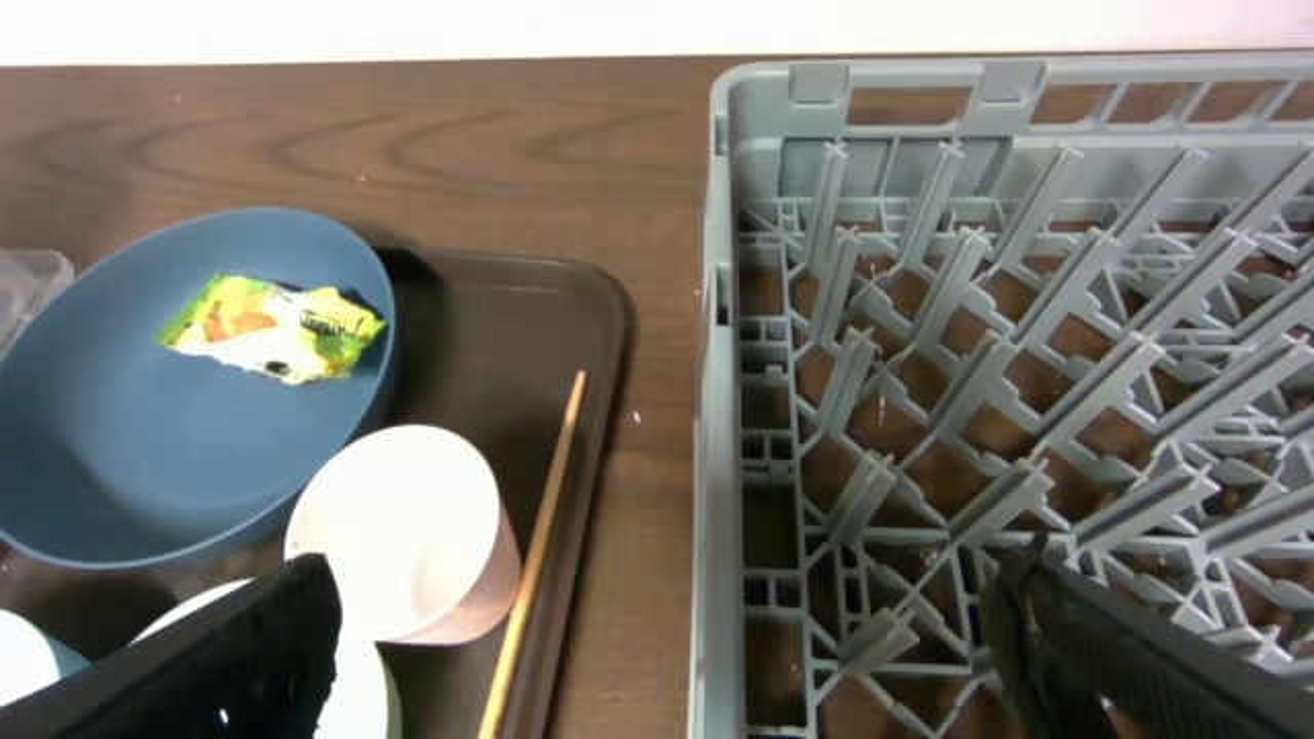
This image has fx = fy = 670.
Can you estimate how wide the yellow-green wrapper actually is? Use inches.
1.9 in.
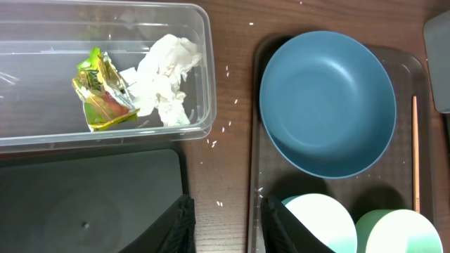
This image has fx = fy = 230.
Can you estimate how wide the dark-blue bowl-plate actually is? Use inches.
7.4 in.
